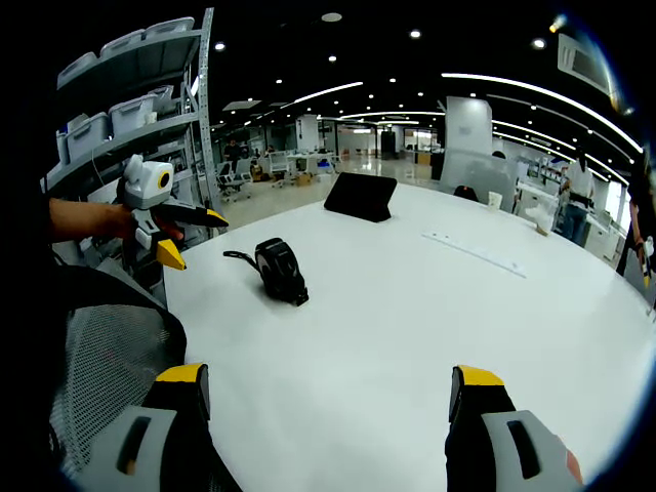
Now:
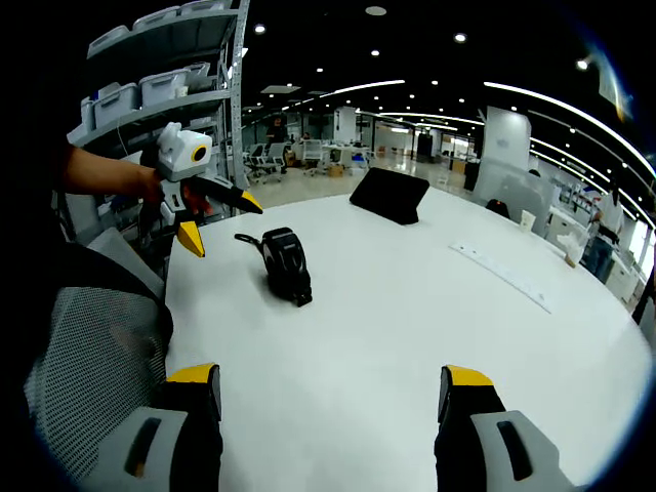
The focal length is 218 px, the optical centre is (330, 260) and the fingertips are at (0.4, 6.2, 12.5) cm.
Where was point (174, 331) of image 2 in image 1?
[188, 343]
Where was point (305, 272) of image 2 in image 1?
[299, 274]
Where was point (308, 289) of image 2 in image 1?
[304, 289]
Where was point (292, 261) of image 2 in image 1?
[287, 266]
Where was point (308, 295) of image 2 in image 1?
[304, 295]
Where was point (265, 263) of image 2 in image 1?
[260, 273]
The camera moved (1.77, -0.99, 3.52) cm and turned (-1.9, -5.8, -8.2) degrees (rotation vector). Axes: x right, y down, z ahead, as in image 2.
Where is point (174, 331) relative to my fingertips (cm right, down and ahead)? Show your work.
Match in image 1: (188, 343)
Lens distortion: significant, but it mostly cancels in the depth
With the camera's turn undone = (188, 343) rotated by (1.9, 5.8, 8.2) degrees = (210, 312)
Shift in x = 210 - 174 = 36 px
Pixels from centre = 210 - 330 = -120 px
Depth = (focal length * move right - pixels from centre * move ahead) / shift = (218 * 1.77 - (-120) * 3.52) / 36 = (385.86 - (-422.4)) / 36 = 808.26 / 36 = 22.5 cm
Right of the camera: about -20.7 cm
Down from the camera: about 9.5 cm
From the fingertips = (right, down, depth) - fingertips = (-20.7, 9.5, 22.5) - (0.4, 6.2, 12.5) = (-21.1, 3.3, 10.0) cm
Between the fingers? no
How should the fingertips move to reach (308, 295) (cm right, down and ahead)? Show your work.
Match in image 1: (304, 295)
Lens distortion: small
With the camera's turn undone = (304, 295) rotated by (1.9, 5.8, 8.2) degrees = (322, 285)
Shift in x = 322 - 308 = 14 px
Pixels from centre = 322 - 330 = -8 px
Depth = (focal length * move right - pixels from centre * move ahead) / shift = (218 * 1.77 - (-8) * 3.52) / 14 = (385.86 - (-28.16)) / 14 = 414.02 / 14 = 29.6 cm
Right of the camera = (x - centre x) * depth / focal length = (308 - 330) * 29.6 / 218 = -3.0 cm
Down from the camera = (y - centre y) * depth / focal length = (295 - 260) * 29.6 / 218 = 4.8 cm
From the fingertips = (right, down, depth) - fingertips = (-3.0, 4.8, 29.6) - (0.4, 6.2, 12.5) = (-3.4, -1.4, 17.1) cm
Between the fingers? no
